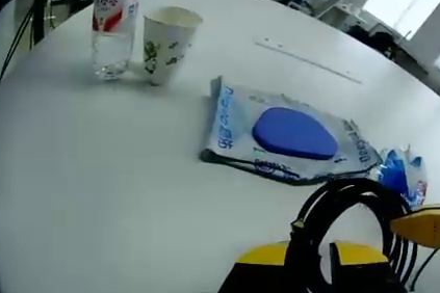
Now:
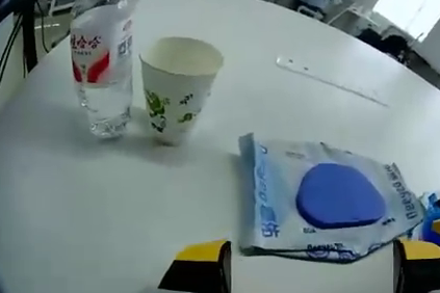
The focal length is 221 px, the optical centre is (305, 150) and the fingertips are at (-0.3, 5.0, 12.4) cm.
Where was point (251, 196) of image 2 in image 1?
[212, 117]
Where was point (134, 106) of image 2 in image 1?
[132, 61]
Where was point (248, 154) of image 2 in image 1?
[216, 91]
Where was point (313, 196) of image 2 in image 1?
[268, 128]
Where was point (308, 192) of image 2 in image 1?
[263, 124]
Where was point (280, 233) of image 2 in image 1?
[233, 147]
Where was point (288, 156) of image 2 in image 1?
[251, 99]
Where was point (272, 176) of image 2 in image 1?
[234, 109]
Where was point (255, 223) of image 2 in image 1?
[212, 135]
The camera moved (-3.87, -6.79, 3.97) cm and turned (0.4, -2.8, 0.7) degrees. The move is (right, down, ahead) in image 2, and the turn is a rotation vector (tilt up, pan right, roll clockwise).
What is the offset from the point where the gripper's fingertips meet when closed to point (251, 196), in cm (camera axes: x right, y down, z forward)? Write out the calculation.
Match in image 1: (212, 117)
Lens distortion: small
Corrected for the turn = (212, 117) rotated by (-0.4, 2.8, -0.7) degrees = (224, 120)
Parallax in y = 120 - 196 = -76 px
Pixels from centre = 120 - 150 = -30 px
Depth = (focal length * move down - pixels from centre * move ahead) / parallax = (221 * (-6.79) - (-30) * 3.97) / (-76) = (-1500.59 - (-119.1)) / (-76) = -1381.49 / (-76) = 18.2 cm
Right of the camera: about -4.6 cm
Down from the camera: about 3.9 cm
From the fingertips = (right, down, depth) - fingertips = (-4.6, 3.9, 18.2) - (-0.3, 5.0, 12.4) = (-4.3, -1.1, 5.8) cm
If I closed now, would that point be between the fingertips? no
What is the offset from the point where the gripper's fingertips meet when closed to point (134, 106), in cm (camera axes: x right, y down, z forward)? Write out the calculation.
Match in image 1: (132, 61)
Lens distortion: too large to triangulate
Depth by eye: about 18.3 cm
Right of the camera: about -18.5 cm
Down from the camera: about -4.8 cm
From the fingertips = (right, down, depth) - fingertips = (-18.5, -4.8, 18.3) - (-0.3, 5.0, 12.4) = (-18.2, -9.8, 5.9) cm
If I closed now, would that point be between the fingertips? no
